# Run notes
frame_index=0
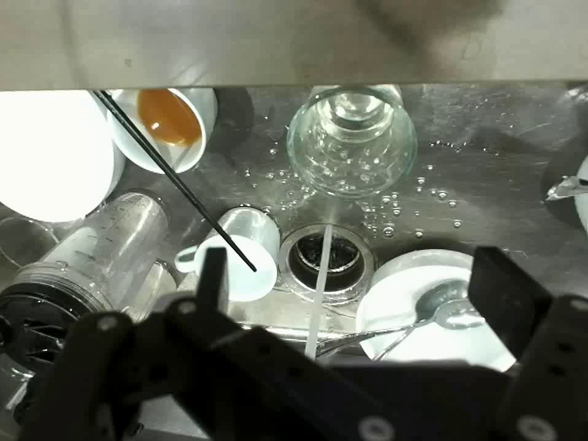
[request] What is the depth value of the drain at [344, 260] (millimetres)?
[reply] 539 millimeters
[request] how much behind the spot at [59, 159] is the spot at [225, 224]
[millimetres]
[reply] 64 millimeters
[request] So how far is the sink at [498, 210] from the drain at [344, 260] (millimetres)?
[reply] 174 millimeters
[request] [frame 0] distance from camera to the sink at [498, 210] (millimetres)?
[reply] 456 millimeters
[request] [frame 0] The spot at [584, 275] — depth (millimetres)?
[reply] 476 millimeters
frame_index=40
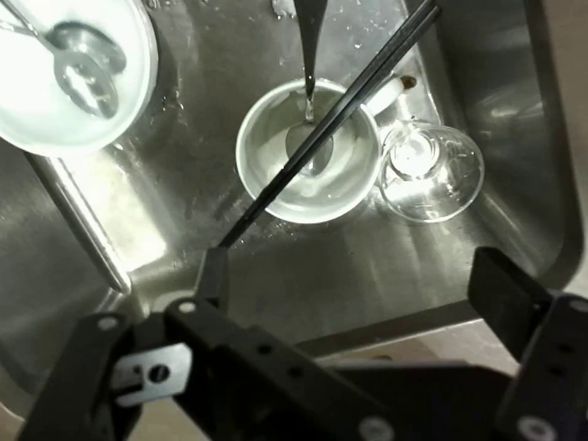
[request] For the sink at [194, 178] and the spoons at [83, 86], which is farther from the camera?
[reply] the sink
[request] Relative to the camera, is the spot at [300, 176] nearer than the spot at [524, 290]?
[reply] no
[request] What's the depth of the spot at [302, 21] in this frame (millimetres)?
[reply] 273 millimeters
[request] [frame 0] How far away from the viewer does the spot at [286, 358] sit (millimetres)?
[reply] 89 millimeters
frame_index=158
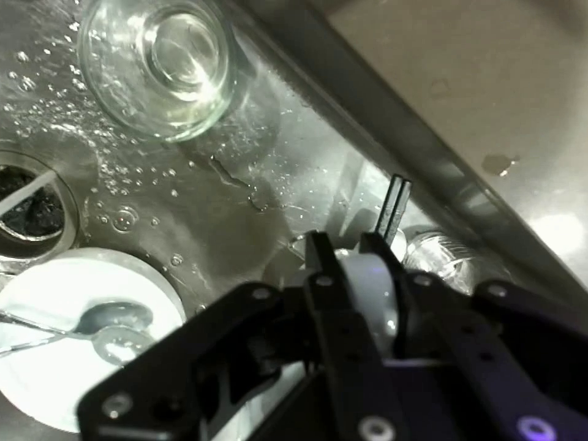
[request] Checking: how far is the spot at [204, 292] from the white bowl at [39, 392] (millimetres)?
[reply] 164 millimeters
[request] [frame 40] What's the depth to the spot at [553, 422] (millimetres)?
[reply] 72 millimeters
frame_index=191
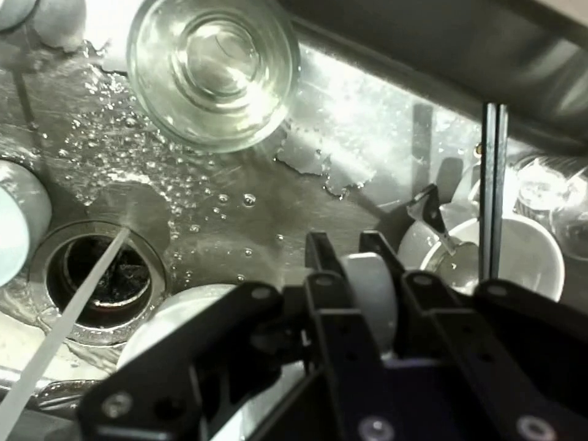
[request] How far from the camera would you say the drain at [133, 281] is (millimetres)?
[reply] 397 millimeters
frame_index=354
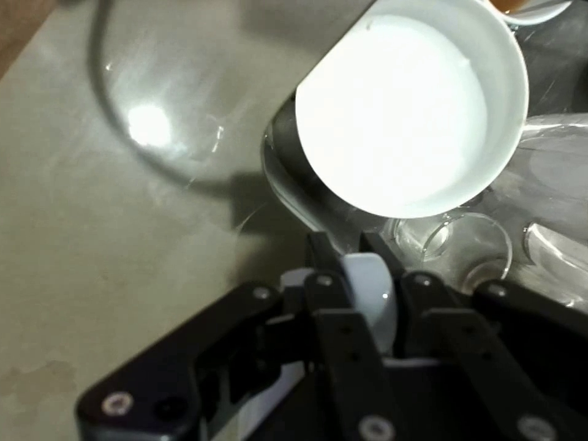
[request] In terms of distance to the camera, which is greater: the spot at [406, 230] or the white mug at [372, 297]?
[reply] the spot at [406, 230]
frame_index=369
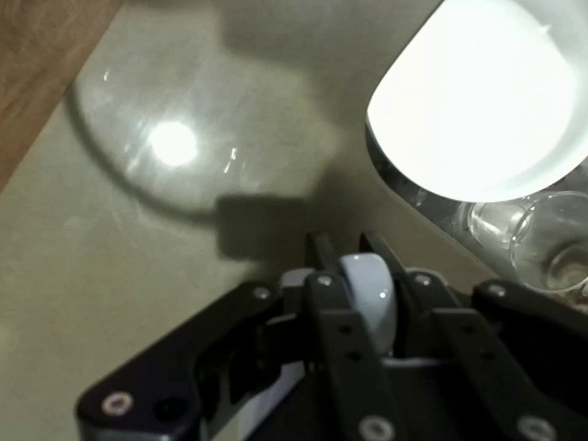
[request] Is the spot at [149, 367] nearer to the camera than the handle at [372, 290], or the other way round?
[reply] the spot at [149, 367]
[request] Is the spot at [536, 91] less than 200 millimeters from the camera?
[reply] no
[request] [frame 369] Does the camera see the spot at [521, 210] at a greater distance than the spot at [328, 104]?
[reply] yes
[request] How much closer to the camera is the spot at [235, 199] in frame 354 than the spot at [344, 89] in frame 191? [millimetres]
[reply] 144 millimeters
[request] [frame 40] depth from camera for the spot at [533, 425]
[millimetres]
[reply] 72 millimeters
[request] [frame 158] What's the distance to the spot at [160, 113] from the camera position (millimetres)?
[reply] 284 millimeters
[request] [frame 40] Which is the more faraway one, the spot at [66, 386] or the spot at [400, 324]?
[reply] the spot at [400, 324]
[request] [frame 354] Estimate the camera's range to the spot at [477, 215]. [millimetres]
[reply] 361 millimeters
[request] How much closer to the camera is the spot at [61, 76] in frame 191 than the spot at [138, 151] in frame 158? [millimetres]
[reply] 53 millimeters
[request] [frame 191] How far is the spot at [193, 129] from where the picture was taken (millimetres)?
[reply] 246 millimeters
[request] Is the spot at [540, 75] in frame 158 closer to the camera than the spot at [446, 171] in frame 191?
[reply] yes
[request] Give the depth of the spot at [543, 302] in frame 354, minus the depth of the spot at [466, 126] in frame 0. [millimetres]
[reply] -293 millimeters
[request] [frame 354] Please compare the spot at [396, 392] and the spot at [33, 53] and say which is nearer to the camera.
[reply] the spot at [396, 392]
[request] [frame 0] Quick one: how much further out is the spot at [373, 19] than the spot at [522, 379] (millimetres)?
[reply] 118 millimeters
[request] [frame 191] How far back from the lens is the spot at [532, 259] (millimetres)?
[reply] 353 millimeters
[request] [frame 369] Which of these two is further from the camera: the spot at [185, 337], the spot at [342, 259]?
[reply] the spot at [342, 259]
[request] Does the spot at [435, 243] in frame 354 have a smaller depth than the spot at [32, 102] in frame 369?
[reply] yes
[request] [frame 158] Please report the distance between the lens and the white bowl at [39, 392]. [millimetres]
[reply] 377 millimeters
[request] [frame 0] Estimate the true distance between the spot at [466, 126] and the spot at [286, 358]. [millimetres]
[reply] 375 millimeters
